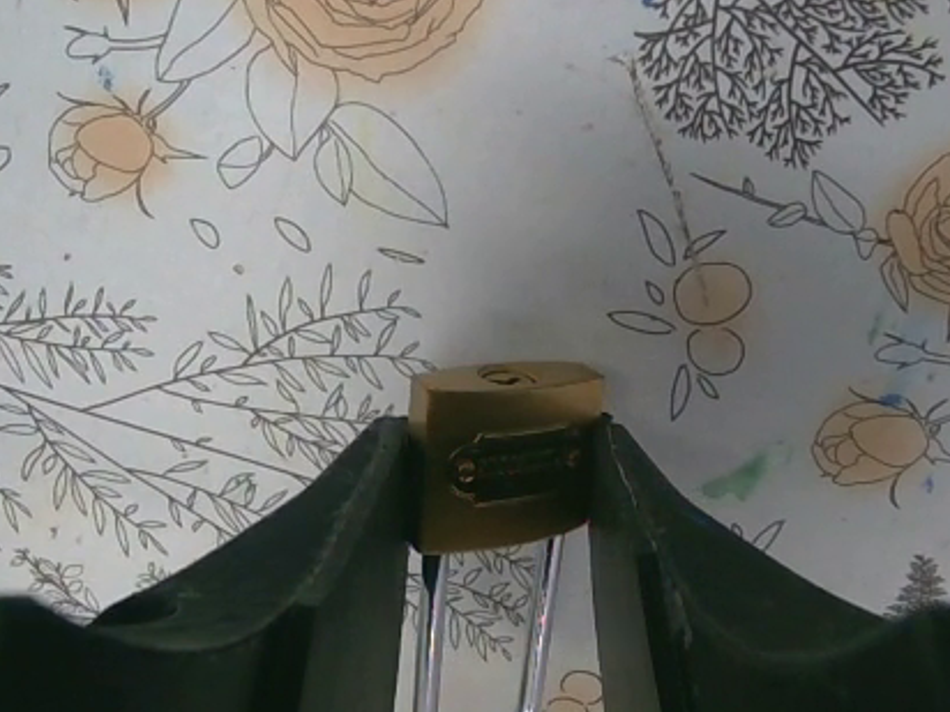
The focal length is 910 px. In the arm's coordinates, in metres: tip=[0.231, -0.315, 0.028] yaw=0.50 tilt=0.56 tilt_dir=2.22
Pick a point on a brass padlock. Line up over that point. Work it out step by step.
Brass padlock: pixel (499, 429)
Going straight down, the gripper lands at: (501, 437)
Gap right in the picture ~ 0.002 m
Gap up in the picture ~ 0.009 m
Picture right, in the arm's axes = (cos(yaw), sin(yaw)) = (cos(0.50), sin(0.50)) = (0.878, 0.479)
Picture up, in the arm's axes = (-sin(yaw), cos(yaw)) = (-0.479, 0.878)
Move = gap right * picture right + gap up * picture up = 0.002 * (0.878, 0.479) + 0.009 * (-0.479, 0.878) = (-0.003, 0.009) m
Target = tip + move = (0.231, -0.315) + (-0.003, 0.009) = (0.228, -0.306) m
Length of the move = sqrt((-0.003)**2 + 0.009**2) = 0.009 m
Lined up before moving (within 0.02 m)? 0.009 < 0.02, so yes
